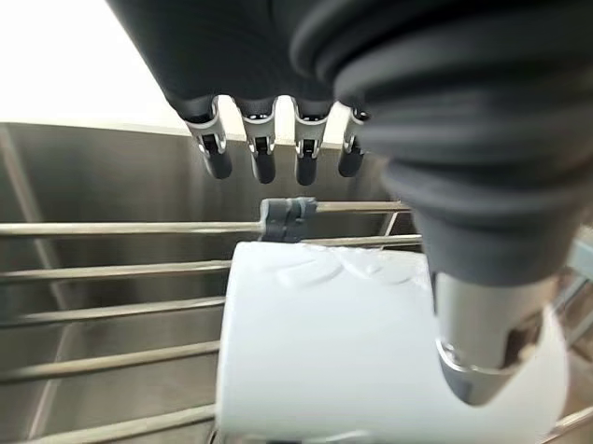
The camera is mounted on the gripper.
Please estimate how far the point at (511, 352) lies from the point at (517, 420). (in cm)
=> Approx. 4.6 cm.
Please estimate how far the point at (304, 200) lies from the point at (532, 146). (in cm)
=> Approx. 14.3 cm.
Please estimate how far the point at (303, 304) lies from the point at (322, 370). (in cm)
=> Approx. 2.0 cm.
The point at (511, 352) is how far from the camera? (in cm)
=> Approx. 6.4 cm.
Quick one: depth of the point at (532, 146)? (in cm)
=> Approx. 4.2 cm.
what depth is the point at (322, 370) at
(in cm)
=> Approx. 8.3 cm.
